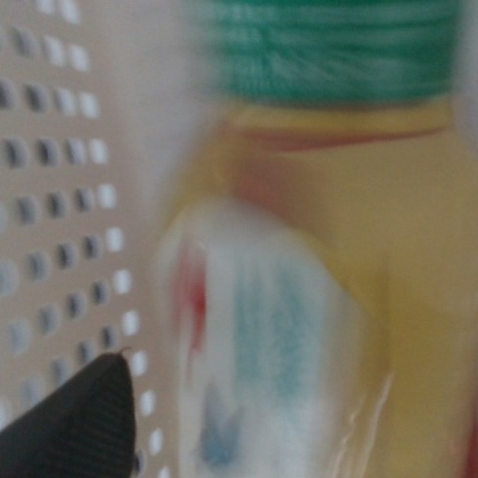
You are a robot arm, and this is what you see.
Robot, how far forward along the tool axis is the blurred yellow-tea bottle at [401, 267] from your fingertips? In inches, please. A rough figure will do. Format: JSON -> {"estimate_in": 4}
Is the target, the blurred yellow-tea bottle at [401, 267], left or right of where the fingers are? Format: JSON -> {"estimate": "right"}
